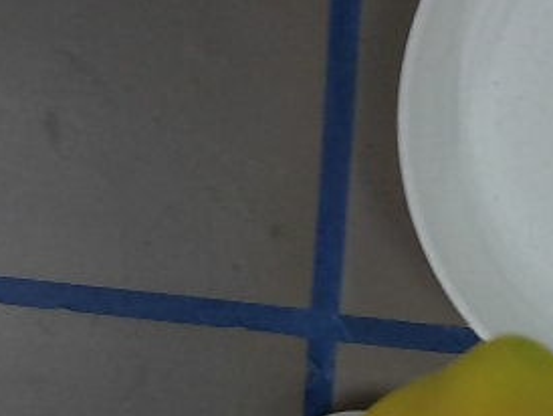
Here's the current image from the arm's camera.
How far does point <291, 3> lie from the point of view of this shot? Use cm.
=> Approximately 29cm.
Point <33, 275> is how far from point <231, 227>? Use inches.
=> Estimated: 3in.
